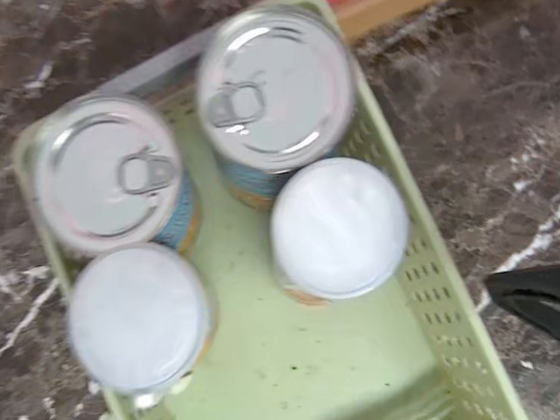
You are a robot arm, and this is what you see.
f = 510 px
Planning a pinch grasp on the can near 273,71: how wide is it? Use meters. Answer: Approximately 0.084 m
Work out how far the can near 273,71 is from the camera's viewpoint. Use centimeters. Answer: Approximately 26.8 cm
